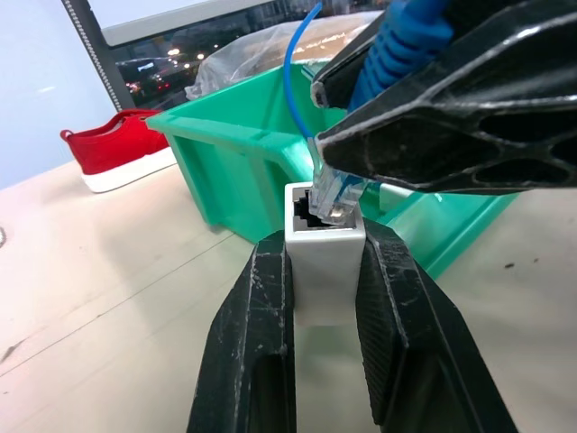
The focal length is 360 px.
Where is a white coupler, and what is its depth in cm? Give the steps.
Pixel: (325, 271)
Edge pixels: (288, 254), (361, 254)
Size in the image = 361 - 288 = 73 px
Real size ≈ 1.6 cm
Distance = focal length × real size / size in the image = 360 × 1.6 / 73 = 7.9 cm
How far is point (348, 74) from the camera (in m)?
0.079
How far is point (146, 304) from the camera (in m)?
0.200
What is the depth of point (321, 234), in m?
0.076
